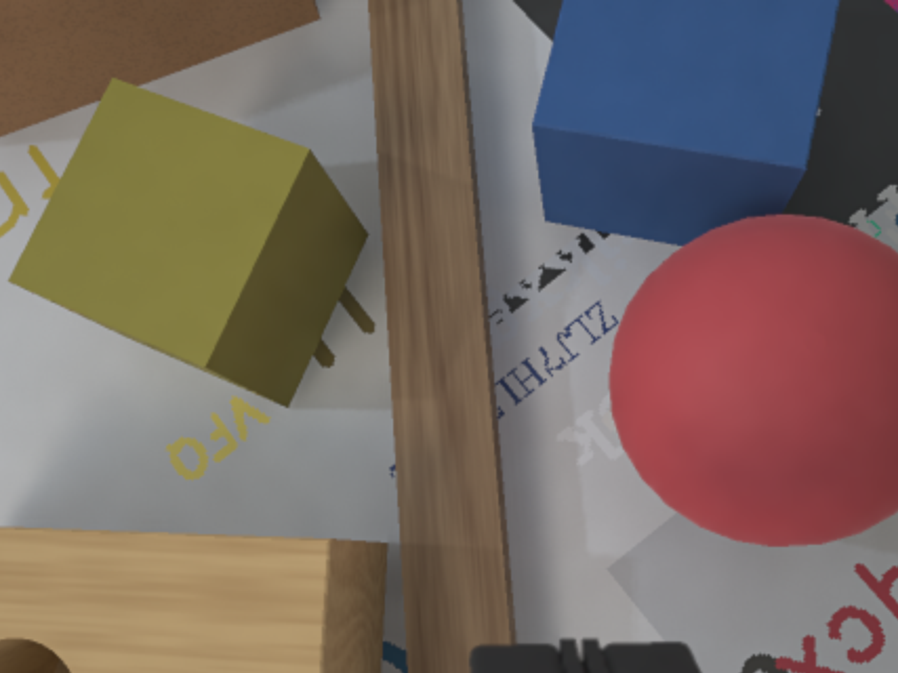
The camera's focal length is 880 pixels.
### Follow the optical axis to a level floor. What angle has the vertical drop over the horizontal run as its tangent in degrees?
Around 73°.

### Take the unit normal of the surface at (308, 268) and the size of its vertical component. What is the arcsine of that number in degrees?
Around 0°.

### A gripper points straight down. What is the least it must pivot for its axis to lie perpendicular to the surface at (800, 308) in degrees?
Around 10°.

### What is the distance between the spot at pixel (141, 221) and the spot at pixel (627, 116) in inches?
Around 4 inches.

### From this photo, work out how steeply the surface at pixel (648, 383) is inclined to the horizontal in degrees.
Around 53°.

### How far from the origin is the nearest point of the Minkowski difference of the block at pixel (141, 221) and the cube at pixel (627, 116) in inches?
Around 2 inches.

